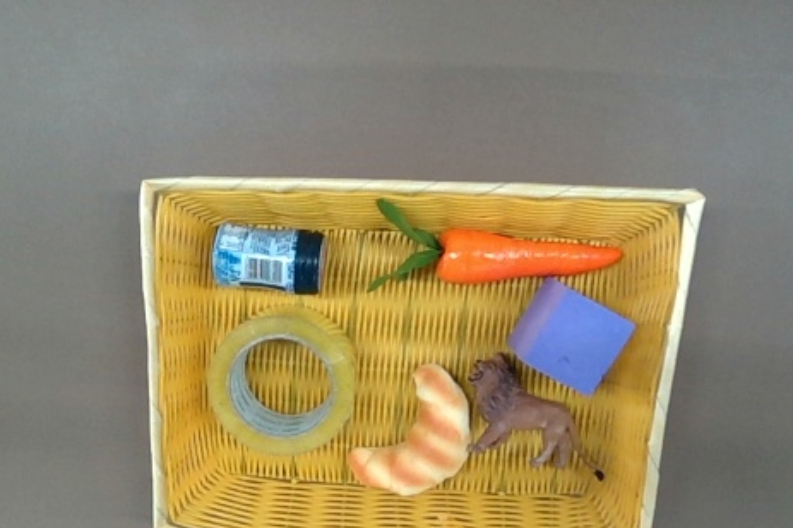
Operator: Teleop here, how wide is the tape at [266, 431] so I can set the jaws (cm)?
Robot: 11.2 cm
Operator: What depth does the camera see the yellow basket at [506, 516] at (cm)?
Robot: 54.2 cm
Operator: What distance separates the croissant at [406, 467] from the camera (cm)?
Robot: 53.1 cm
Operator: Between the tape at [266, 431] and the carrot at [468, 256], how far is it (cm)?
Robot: 20.4 cm
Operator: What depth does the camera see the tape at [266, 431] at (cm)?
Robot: 51.6 cm
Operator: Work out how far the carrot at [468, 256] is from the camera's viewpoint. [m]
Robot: 0.487 m
